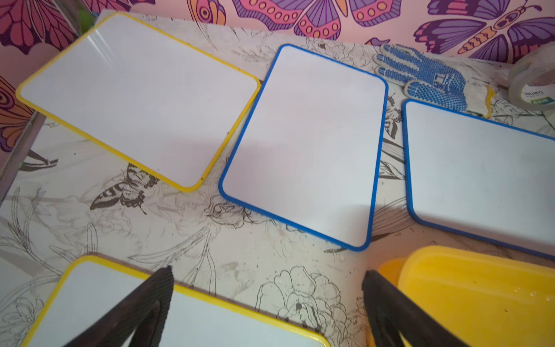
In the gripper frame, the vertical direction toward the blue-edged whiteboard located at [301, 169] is down.
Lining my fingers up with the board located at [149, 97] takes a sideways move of 18 centimetres left.
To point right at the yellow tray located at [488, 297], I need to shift 27 centimetres right and 15 centimetres down.
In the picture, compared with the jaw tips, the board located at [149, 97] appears higher.
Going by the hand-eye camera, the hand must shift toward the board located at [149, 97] up.
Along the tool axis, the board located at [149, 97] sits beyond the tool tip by 25 centimetres.
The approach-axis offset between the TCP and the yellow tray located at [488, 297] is 9 centimetres.
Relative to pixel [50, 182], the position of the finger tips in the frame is lower.
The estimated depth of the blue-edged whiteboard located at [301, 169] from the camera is 28 centimetres.
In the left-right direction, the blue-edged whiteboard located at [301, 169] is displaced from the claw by 5 centimetres right.
